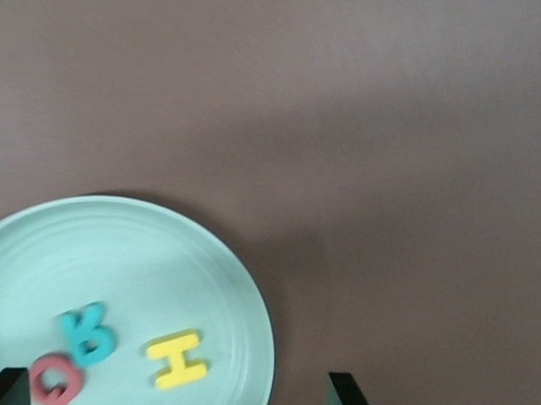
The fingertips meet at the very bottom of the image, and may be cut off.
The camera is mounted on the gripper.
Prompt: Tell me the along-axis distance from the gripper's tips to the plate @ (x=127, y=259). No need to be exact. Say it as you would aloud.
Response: Fourteen centimetres

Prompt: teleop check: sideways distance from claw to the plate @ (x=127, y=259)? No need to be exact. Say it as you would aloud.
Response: Left: four centimetres

